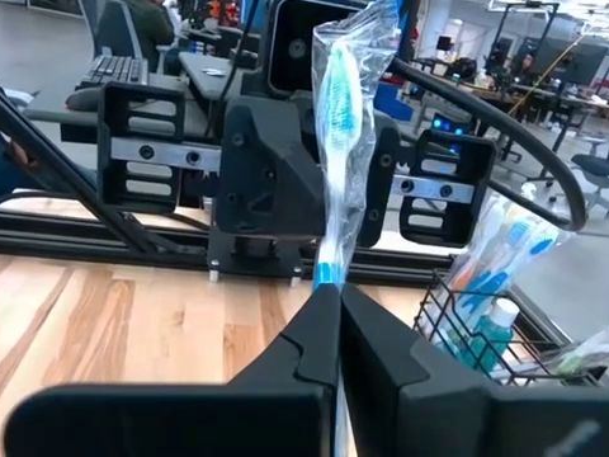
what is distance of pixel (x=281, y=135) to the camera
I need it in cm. The depth is 16.3 centimetres.
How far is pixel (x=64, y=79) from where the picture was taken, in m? It's roughly 0.947 metres from the lens.
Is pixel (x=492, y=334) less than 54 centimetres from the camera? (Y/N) Y
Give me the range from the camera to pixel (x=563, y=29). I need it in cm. I'd say 425.1 centimetres.
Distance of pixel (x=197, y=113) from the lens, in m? Around 0.927 metres.
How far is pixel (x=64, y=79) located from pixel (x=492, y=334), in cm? It comes to 102.8 centimetres.
